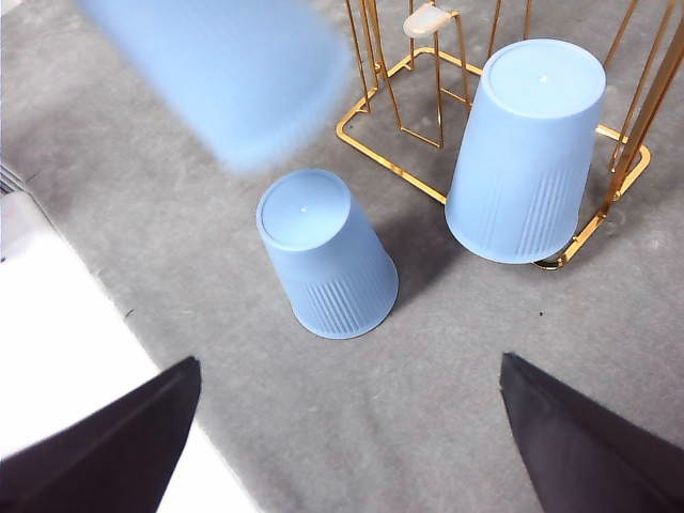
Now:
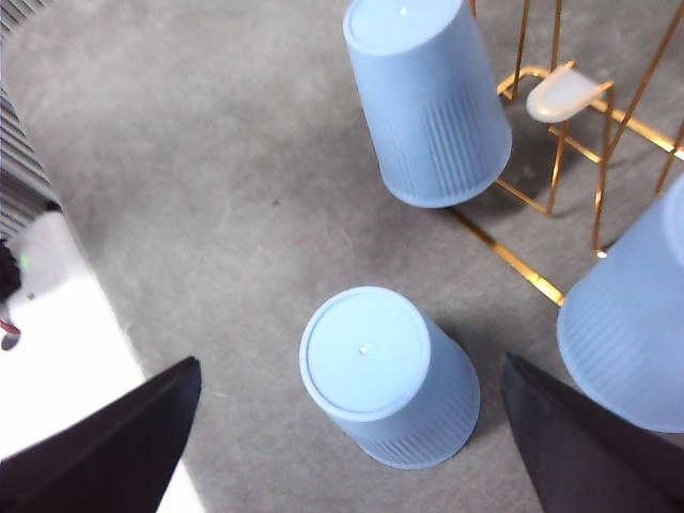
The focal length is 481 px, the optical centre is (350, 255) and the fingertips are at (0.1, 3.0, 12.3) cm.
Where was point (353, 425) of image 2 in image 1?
[294, 258]
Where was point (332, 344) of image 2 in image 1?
[281, 209]
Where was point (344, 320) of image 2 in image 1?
[289, 193]
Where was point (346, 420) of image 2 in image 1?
[289, 251]
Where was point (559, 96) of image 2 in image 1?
[421, 21]
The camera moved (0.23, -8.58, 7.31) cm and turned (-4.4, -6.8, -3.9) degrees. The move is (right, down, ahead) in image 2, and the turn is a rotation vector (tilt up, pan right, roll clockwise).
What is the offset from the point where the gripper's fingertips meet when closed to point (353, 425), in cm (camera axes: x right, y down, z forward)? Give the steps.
Same point in image 1: (294, 258)
Lens distortion: small
With the camera's turn undone = (294, 258) rotated by (4.4, 6.8, 3.9) degrees = (352, 219)
Disparity in y = 219 - 425 = -206 px
Pixels from centre = 219 - 255 = -36 px
Depth = (focal length * move down - pixels from centre * move ahead) / disparity = (481 * (-8.58) - (-36) * 7.31) / (-206) = (-4126.98 - (-263.16)) / (-206) = -3863.82 / (-206) = 18.8 cm
Right of the camera = (x - centre x) * depth / focal length = (353 - 350) * 18.8 / 481 = 0.1 cm
Down from the camera = (y - centre y) * depth / focal length = (425 - 255) * 18.8 / 481 = 6.6 cm
From the fingertips = (right, down, depth) - fingertips = (0.1, 6.6, 18.8) - (0.1, 3.0, 12.3) = (0.0, 3.6, 6.5) cm
Between the fingers? no
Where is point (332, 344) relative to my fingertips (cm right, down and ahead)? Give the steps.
Same point in image 1: (281, 209)
Lens distortion: small
With the camera's turn undone = (281, 209) rotated by (4.4, 6.8, 3.9) degrees = (343, 169)
Disparity in y = 169 - 344 = -175 px
Pixels from centre = 169 - 255 = -86 px
Depth = (focal length * move down - pixels from centre * move ahead) / disparity = (481 * (-8.58) - (-86) * 7.31) / (-175) = (-4126.98 - (-628.66)) / (-175) = -3498.32 / (-175) = 20.0 cm
Right of the camera = (x - centre x) * depth / focal length = (332 - 350) * 20.0 / 481 = -0.7 cm
Down from the camera = (y - centre y) * depth / focal length = (344 - 255) * 20.0 / 481 = 3.7 cm
From the fingertips = (right, down, depth) - fingertips = (-0.7, 3.7, 20.0) - (0.1, 3.0, 12.3) = (-0.8, 0.7, 7.7) cm
Between the fingers? no
